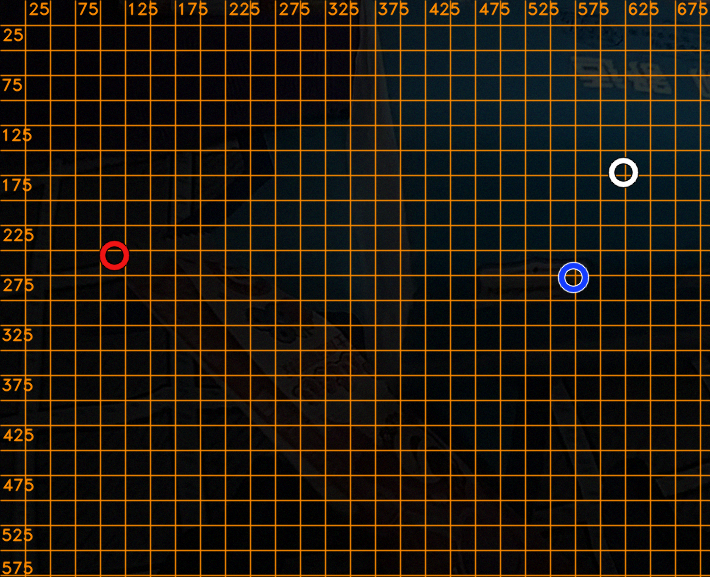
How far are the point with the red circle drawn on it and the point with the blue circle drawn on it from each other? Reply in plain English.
The point with the red circle drawn on it and the point with the blue circle drawn on it sit about 3.2 inches from each other.

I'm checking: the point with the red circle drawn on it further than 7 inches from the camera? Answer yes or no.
No

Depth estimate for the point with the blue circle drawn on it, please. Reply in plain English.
The z-distance from the camera to the point with the blue circle drawn on it is 3.8 inches.

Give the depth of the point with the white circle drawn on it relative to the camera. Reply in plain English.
The point with the white circle drawn on it has a depth from the camera of 4.0 inches.

